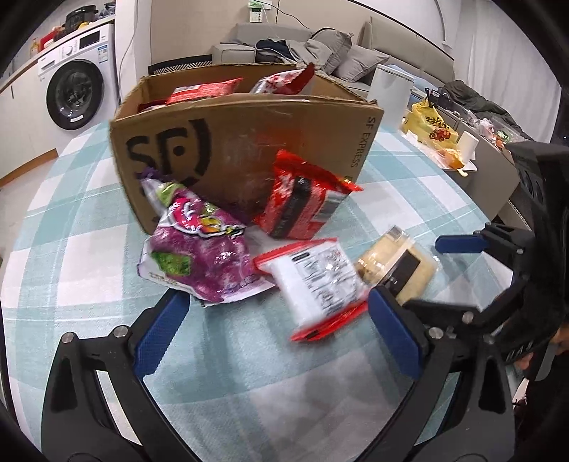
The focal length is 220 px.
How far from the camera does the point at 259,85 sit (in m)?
0.151

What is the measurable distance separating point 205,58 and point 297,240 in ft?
6.981

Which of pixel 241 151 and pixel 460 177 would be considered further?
pixel 460 177

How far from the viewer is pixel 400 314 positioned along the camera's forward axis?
78 mm

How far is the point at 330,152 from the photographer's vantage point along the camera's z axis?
171 mm

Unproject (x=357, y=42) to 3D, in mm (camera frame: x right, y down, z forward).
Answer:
(949, -2166, 1830)

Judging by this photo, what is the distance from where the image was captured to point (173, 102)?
0.151 metres

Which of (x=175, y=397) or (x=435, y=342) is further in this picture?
(x=175, y=397)

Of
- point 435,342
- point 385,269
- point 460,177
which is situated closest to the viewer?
point 435,342

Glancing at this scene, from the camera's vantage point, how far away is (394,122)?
68.8cm

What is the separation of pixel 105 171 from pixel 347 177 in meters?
0.319

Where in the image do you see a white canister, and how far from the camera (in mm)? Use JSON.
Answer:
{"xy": [389, 91], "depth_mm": 594}

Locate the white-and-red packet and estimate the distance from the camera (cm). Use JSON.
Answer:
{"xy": [314, 281], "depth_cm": 12.7}

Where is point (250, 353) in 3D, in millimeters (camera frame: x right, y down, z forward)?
(-18, 86, 125)

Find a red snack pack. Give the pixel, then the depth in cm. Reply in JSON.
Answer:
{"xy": [302, 203], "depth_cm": 15.8}

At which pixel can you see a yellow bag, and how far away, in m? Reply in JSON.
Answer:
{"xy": [431, 128], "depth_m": 0.675}

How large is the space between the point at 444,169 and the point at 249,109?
0.772 m

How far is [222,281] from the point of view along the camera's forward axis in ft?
0.452

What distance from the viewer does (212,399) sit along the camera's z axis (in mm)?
99

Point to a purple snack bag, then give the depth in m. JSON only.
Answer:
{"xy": [199, 256], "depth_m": 0.125}

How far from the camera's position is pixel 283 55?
1.210 m
